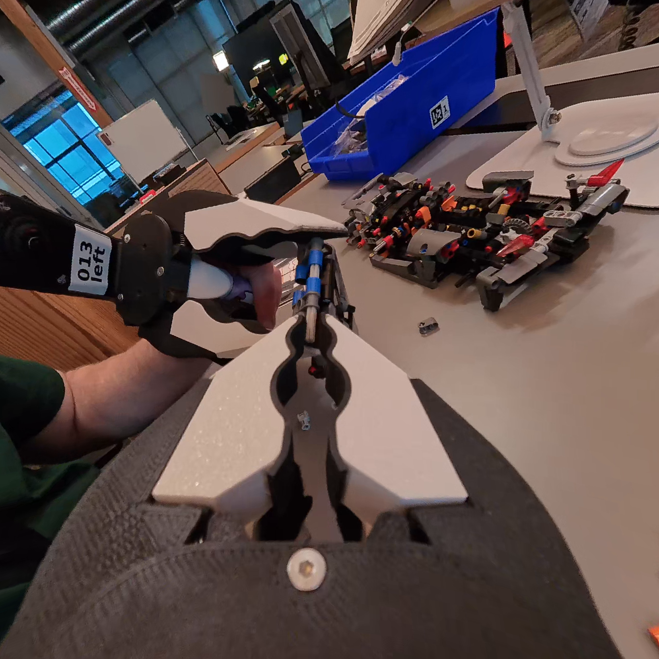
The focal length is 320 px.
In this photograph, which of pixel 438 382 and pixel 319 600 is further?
pixel 438 382

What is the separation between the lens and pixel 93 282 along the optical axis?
198mm

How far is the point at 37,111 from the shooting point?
188.09 inches

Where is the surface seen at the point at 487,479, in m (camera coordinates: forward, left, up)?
(0.068, -0.033, -0.032)

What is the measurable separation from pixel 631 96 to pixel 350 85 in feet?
8.200

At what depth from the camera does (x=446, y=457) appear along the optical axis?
72mm

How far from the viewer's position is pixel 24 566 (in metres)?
0.184

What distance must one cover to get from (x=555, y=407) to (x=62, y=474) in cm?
35.9

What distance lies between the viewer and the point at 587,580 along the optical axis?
135 mm

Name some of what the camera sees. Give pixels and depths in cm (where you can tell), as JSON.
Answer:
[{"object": "whiteboard", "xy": [144, 139], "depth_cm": 395.9}, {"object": "thin grey axle", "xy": [311, 317]}]

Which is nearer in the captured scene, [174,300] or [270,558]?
[270,558]

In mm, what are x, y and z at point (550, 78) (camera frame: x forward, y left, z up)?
(523, -324, 369)

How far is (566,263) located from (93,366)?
46.0 cm

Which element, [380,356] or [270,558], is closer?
[270,558]

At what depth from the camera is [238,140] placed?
2199 mm

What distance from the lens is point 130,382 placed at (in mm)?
324

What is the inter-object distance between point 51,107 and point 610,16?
6.750 m

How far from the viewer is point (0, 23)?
4.157 metres
